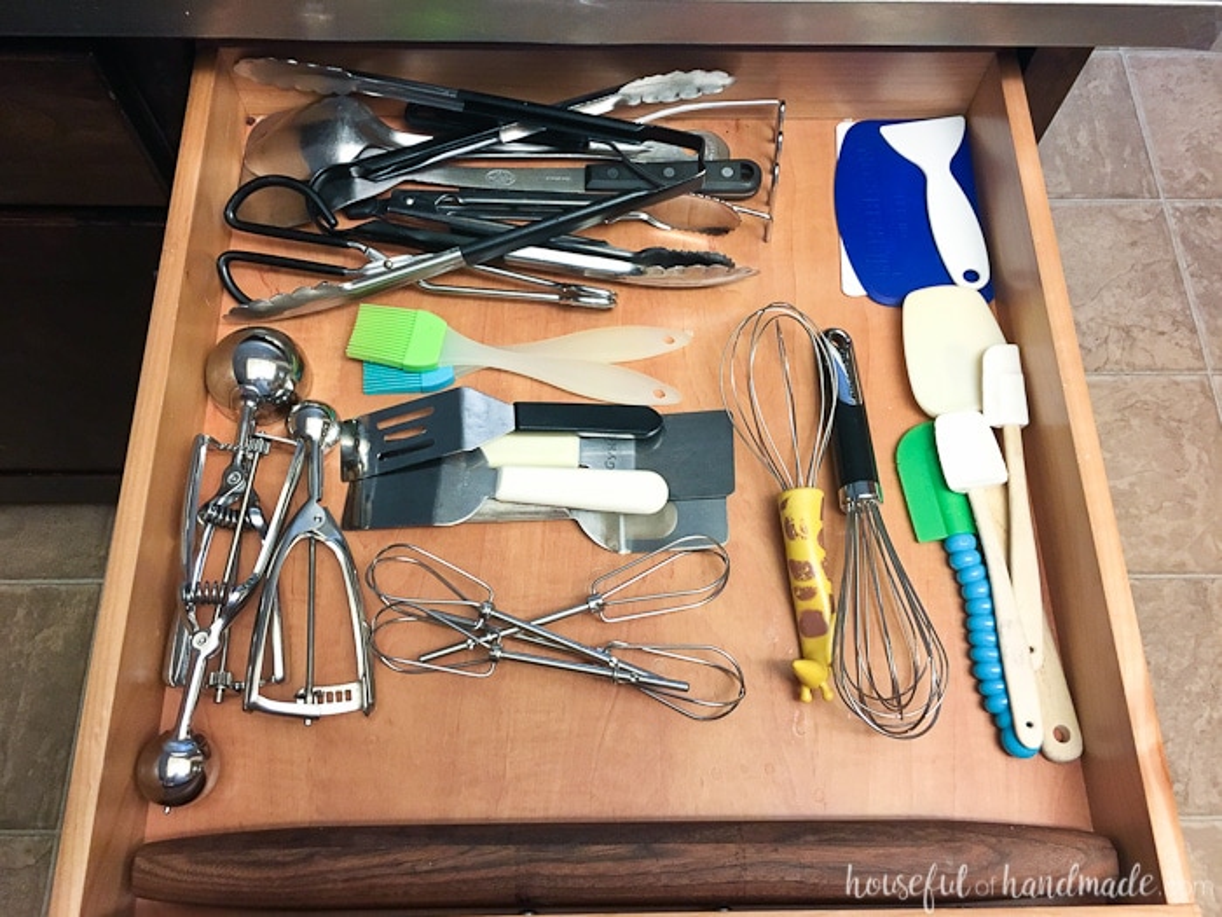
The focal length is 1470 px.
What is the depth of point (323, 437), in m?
0.800
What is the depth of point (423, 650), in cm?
77.1
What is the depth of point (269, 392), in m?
0.798
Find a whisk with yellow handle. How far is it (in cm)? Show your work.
Location: (791, 456)
Opposite edges: (767, 306), (826, 697)
Apparent size = √((826 - 767)² + (697 - 306)²) = 395 px
Physical size ≈ 22.0 cm
Distance from the camera = focal length · physical size / apparent size = 1470 · 22.0 / 395 = 81.9 cm
